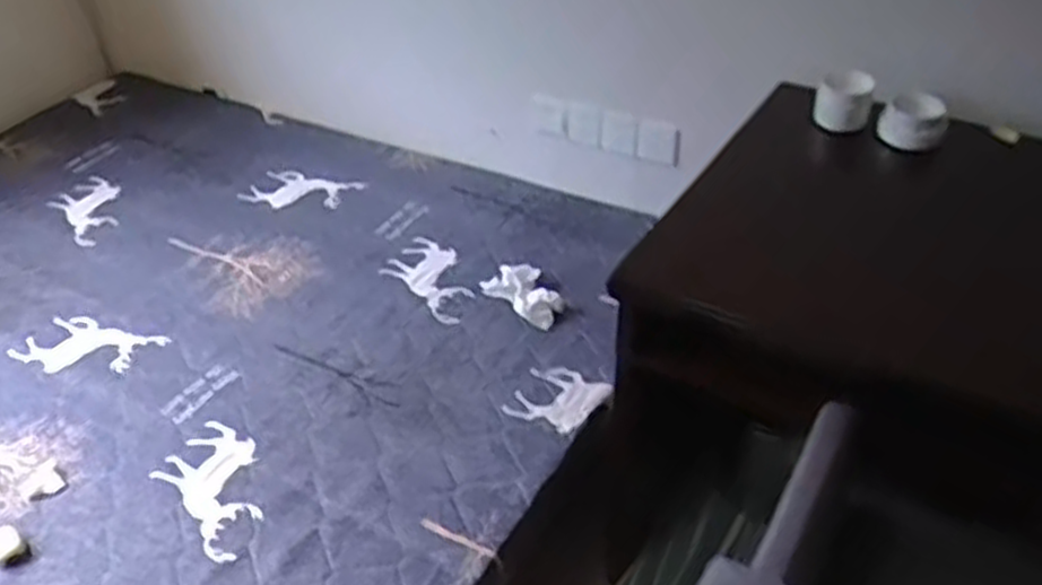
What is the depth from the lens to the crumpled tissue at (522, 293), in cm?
184.0
